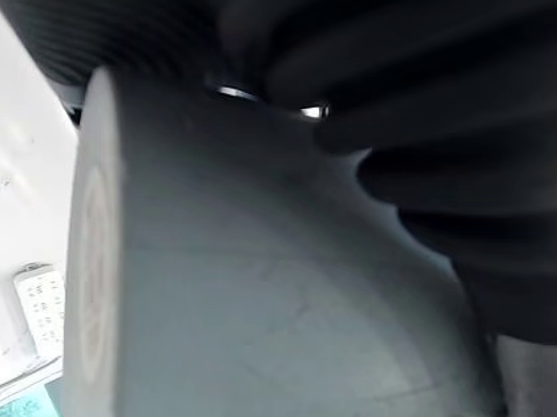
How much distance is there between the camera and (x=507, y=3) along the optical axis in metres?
0.044

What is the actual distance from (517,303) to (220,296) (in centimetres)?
4.9

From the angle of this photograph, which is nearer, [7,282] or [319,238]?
[319,238]

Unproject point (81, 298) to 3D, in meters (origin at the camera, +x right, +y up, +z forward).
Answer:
(-0.039, -0.018, 0.081)

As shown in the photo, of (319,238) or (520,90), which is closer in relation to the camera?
(520,90)

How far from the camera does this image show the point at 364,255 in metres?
0.072

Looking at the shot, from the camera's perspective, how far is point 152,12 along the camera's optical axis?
66 mm

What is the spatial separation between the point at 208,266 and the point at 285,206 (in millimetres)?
17

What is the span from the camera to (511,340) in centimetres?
7.0

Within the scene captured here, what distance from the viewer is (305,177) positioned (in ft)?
0.238

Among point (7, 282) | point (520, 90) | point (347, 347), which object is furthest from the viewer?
point (7, 282)

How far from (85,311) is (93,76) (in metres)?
0.043

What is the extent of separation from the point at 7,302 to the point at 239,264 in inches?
31.57

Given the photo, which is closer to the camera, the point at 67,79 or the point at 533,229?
the point at 533,229

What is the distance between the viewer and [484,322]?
72mm

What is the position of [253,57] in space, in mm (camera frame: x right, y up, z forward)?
(-4, 22, 64)

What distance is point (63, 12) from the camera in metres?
0.067

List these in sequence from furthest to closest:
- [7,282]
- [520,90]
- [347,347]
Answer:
[7,282], [347,347], [520,90]

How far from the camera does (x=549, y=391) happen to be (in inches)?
2.74

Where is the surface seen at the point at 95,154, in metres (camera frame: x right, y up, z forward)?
(-0.032, 0.009, 0.073)

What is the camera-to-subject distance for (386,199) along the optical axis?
6.6cm

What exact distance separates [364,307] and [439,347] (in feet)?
0.062

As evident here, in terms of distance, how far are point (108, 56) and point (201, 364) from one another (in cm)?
5.4
